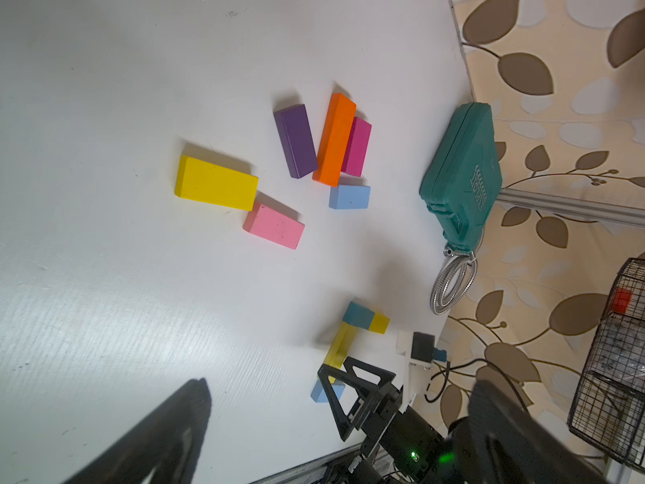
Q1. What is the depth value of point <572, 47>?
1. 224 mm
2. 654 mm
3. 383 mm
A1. 3

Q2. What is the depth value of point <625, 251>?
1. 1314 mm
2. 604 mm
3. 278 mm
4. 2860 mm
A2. 2

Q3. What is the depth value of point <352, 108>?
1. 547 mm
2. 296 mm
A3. 2

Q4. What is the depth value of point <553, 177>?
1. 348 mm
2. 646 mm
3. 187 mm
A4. 2

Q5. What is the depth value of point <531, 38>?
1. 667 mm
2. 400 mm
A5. 2

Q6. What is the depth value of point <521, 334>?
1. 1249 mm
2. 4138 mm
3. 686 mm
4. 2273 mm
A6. 3

